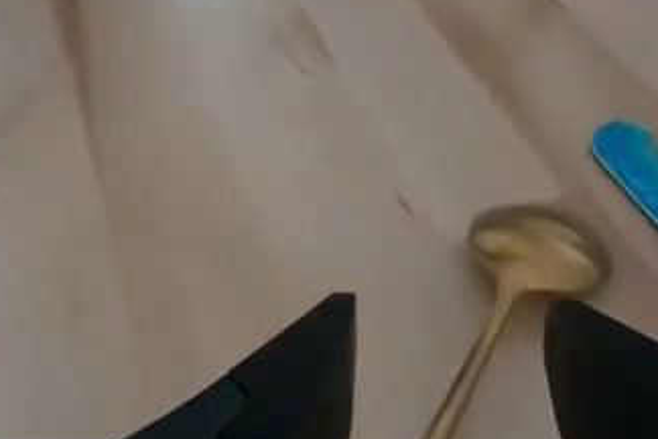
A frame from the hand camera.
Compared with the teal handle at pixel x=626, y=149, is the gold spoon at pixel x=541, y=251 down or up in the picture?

Down

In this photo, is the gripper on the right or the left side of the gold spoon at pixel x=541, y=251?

Left

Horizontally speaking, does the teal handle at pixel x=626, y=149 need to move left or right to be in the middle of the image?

Left

